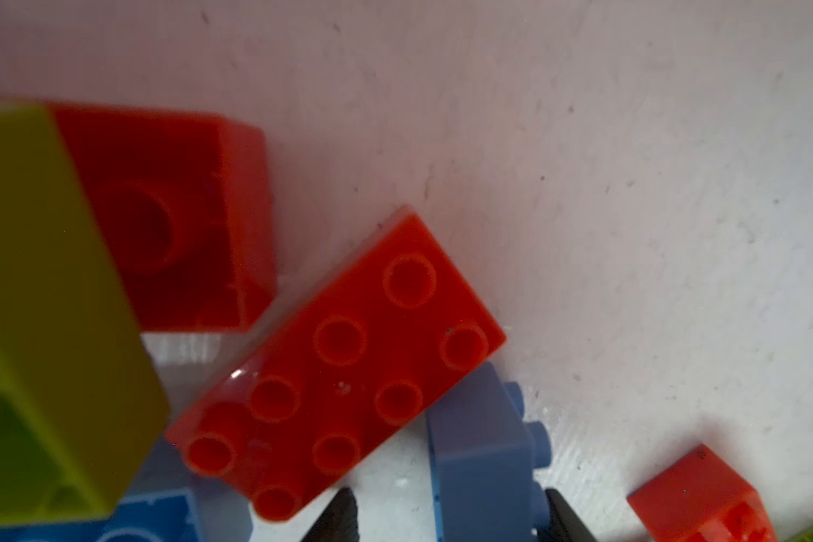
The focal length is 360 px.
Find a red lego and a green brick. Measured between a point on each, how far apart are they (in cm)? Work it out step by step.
Red lego: pixel (396, 330), depth ≈ 7.0 cm
Green brick: pixel (46, 404), depth ≈ 4.3 cm
Offset across the image ≈ 3.8 cm
Depth offset = 7.0 − 4.3 = 2.7 cm
Total distance = √(offset across the image² + depth offset²) = √(3.8² + 2.7²) = 4.7 cm
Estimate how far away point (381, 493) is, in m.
0.11
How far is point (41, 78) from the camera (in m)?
0.07
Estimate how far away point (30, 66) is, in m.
0.06
